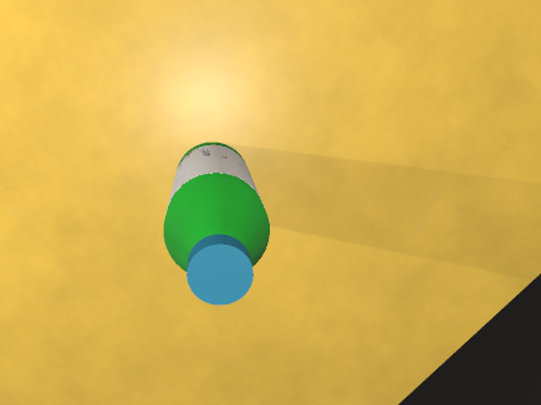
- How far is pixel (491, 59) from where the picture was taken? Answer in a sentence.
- I'd estimate 0.402 m.
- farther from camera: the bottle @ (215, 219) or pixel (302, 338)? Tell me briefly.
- pixel (302, 338)
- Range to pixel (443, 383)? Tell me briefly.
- Around 0.768 m.
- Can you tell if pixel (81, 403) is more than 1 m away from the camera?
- no
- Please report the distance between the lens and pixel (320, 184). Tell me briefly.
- 0.412 m, roughly.
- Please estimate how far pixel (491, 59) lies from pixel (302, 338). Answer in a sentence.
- It comes to 0.277 m.
